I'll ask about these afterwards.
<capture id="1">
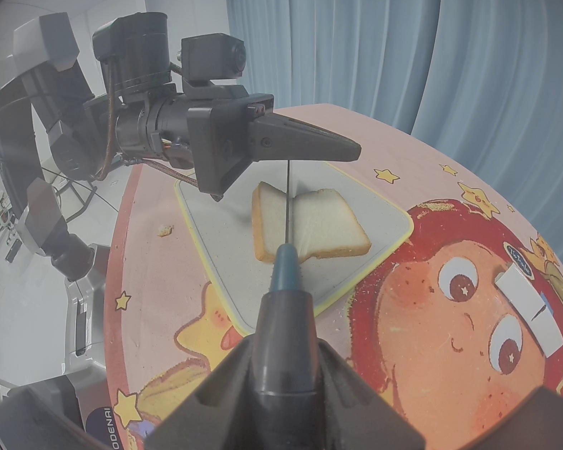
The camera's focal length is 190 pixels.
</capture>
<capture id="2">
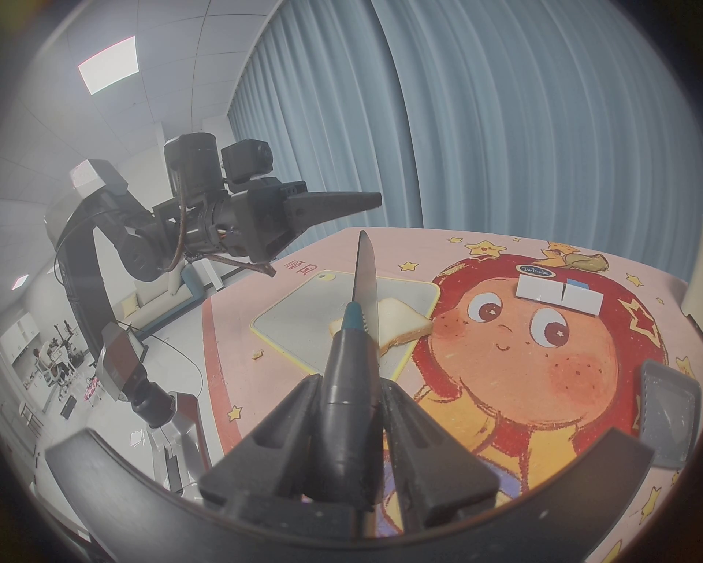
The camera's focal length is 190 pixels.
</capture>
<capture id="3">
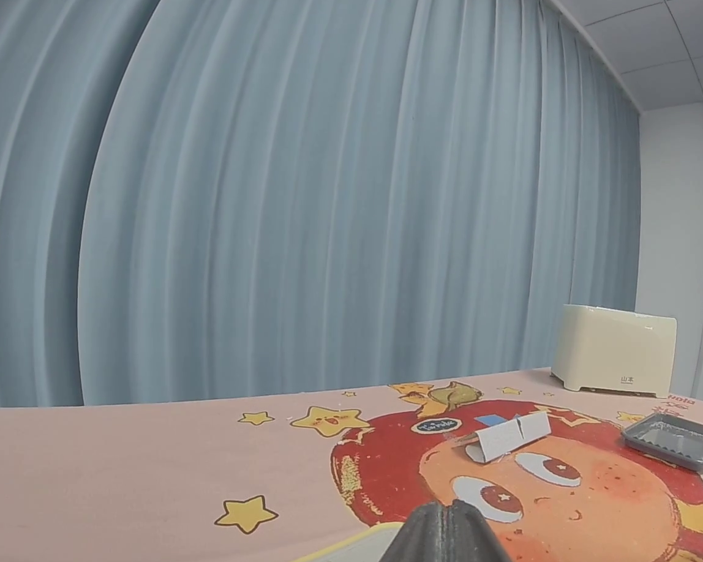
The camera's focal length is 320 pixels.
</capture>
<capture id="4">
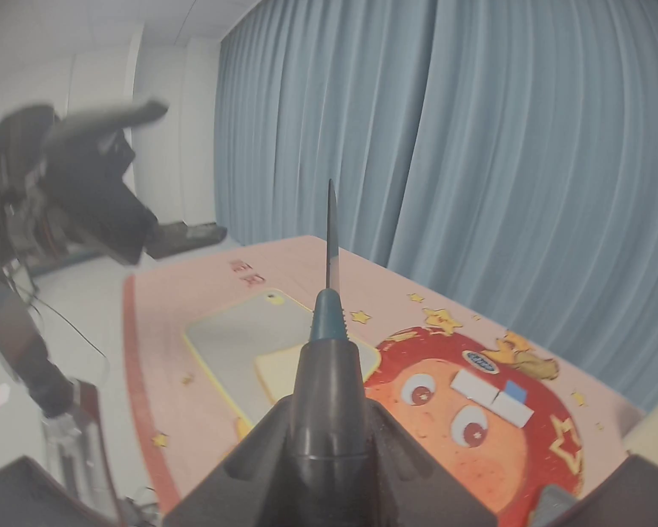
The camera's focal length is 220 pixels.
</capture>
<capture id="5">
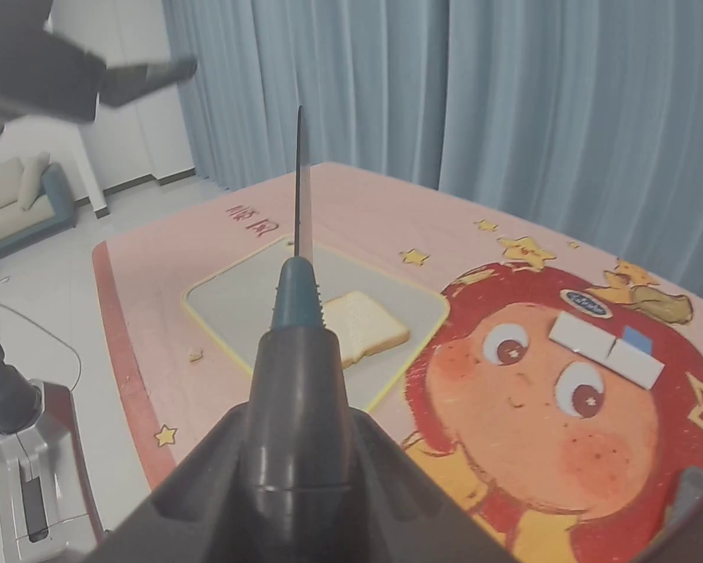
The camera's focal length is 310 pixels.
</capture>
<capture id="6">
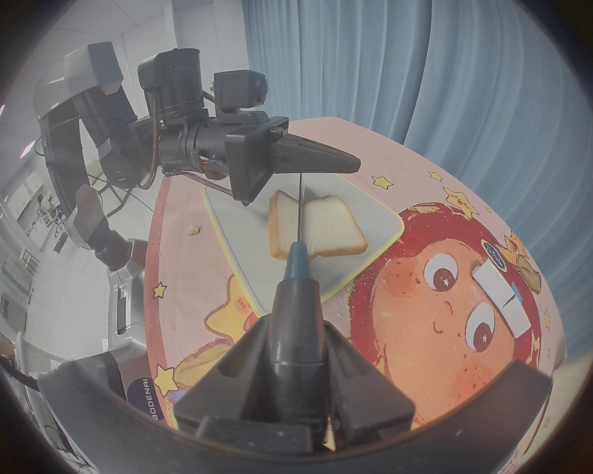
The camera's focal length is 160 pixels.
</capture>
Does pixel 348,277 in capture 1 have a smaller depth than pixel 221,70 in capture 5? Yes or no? yes
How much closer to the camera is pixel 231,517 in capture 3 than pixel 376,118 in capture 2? 0.694 metres
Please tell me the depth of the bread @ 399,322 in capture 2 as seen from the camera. about 0.210 metres
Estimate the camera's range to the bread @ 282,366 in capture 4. about 0.259 metres
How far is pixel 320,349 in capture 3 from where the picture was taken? about 0.939 metres
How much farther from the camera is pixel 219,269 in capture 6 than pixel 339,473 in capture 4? 0.111 metres
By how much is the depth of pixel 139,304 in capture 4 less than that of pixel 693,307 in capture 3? 1.164 metres
